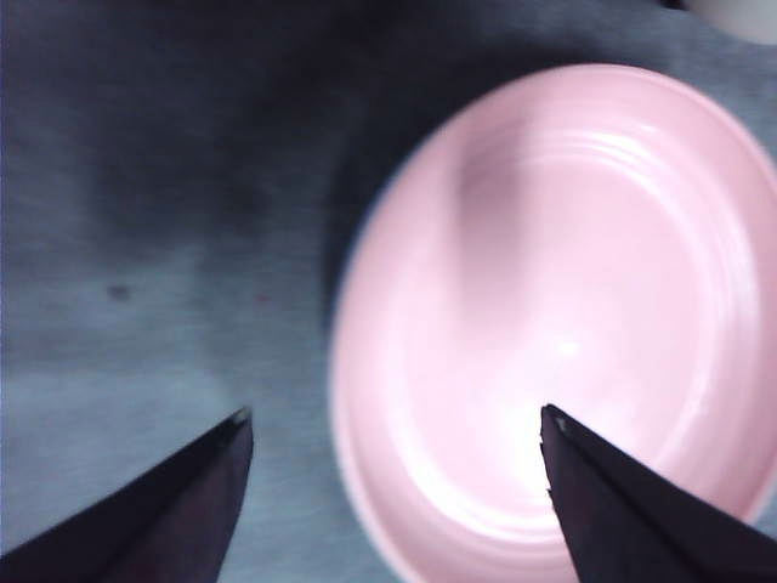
Next target the pink plate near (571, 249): what gripper-frame move gets the fingertips there? [mm]
67 millimetres right, then 11 millimetres up, then 103 millimetres forward
